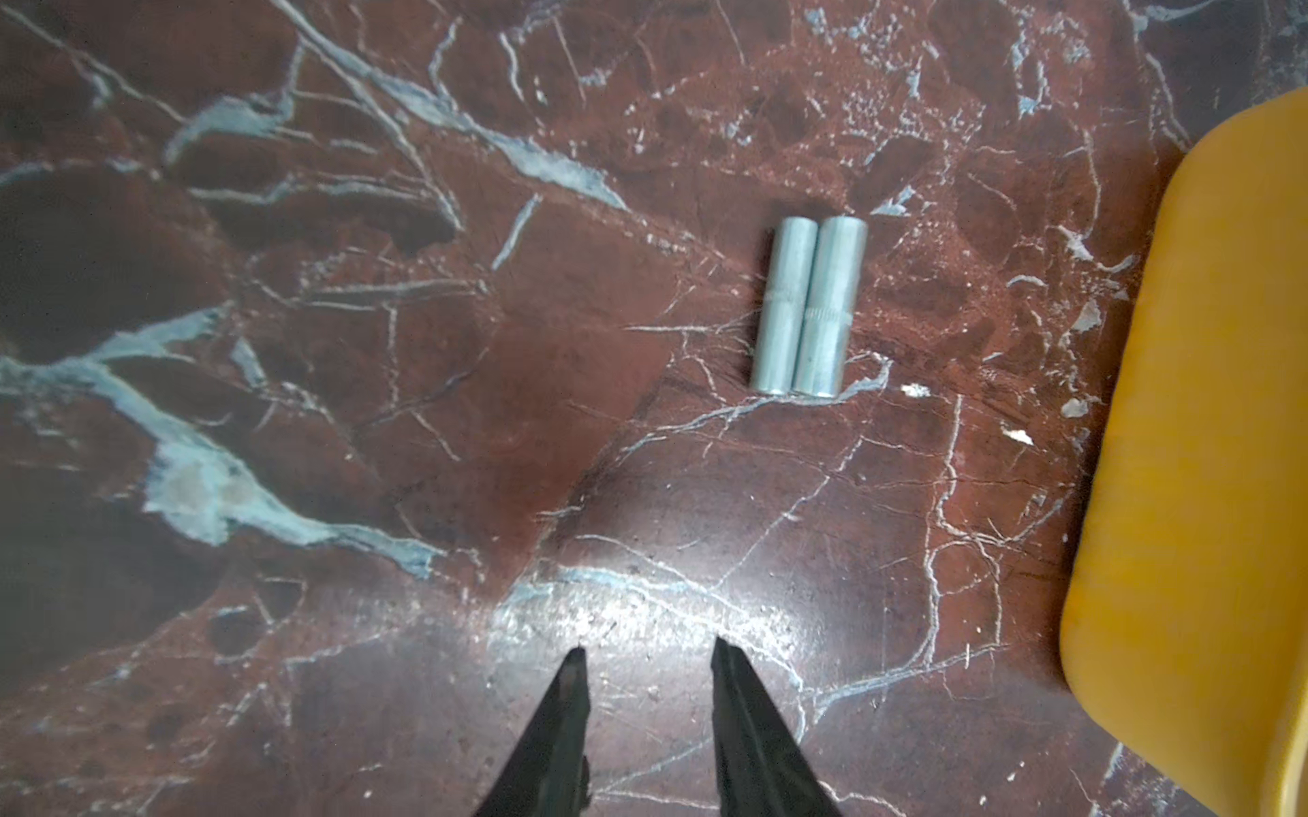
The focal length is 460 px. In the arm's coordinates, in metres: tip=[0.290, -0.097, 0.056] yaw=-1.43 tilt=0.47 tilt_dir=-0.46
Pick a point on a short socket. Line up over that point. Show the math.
Short socket: at (842, 239)
Spot straight below the gripper: (614, 576)
Gap right in the picture: about 0.062 m
Gap up in the picture: about 0.091 m
Picture right, in the arm's axes = (cos(yaw), sin(yaw)) = (cos(-1.43), sin(-1.43)) = (0.140, -0.990)
Picture up, in the arm's axes = (-sin(yaw), cos(yaw)) = (0.990, 0.140)
Move = gap right * picture right + gap up * picture up = 0.062 * (0.140, -0.990) + 0.091 * (0.990, 0.140) = (0.099, -0.049) m
Goal = tip + move = (0.290, -0.097) + (0.099, -0.049) = (0.389, -0.146) m
Length of the move = sqrt(0.099^2 + (-0.049)^2) = 0.110 m
Lined up to begin with (within 0.02 m)? 0.110 >= 0.02, so no
